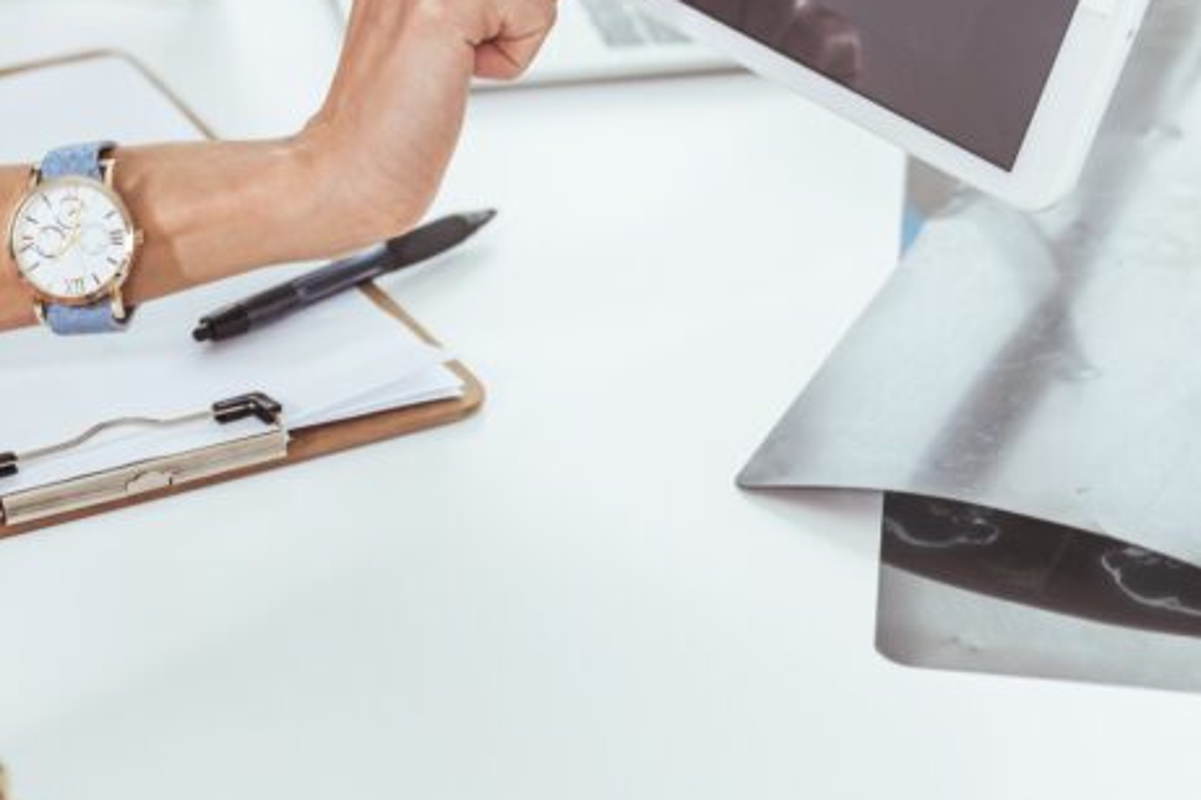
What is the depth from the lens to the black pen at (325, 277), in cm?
101.5
